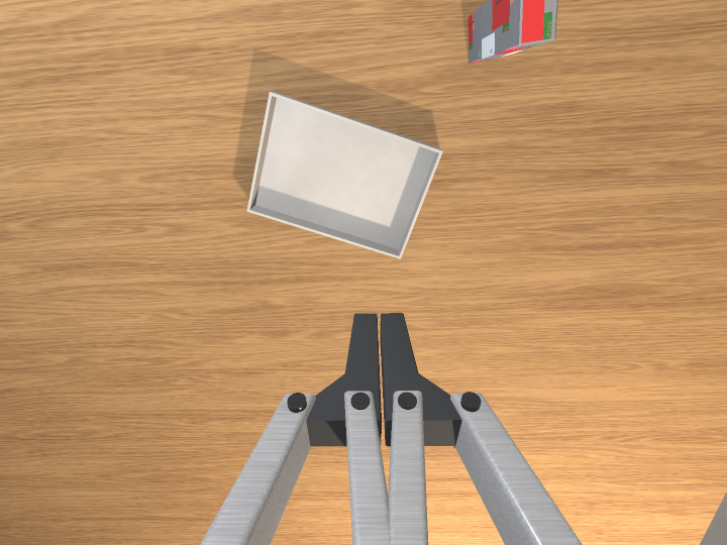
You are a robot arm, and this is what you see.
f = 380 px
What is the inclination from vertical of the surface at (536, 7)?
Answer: 90°.
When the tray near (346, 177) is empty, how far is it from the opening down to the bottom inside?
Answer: 1.5 cm.
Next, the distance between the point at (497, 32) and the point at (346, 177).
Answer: 14.0 cm.
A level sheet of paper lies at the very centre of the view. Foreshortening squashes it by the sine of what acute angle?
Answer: 65°.
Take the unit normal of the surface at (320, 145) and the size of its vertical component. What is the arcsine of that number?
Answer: 90°.
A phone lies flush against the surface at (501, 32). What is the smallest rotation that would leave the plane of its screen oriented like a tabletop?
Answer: 90°.
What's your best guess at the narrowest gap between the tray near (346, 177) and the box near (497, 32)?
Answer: 5.8 cm.
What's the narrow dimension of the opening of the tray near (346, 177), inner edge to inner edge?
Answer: 8.5 cm.
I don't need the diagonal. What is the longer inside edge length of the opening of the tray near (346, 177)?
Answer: 12.4 cm.
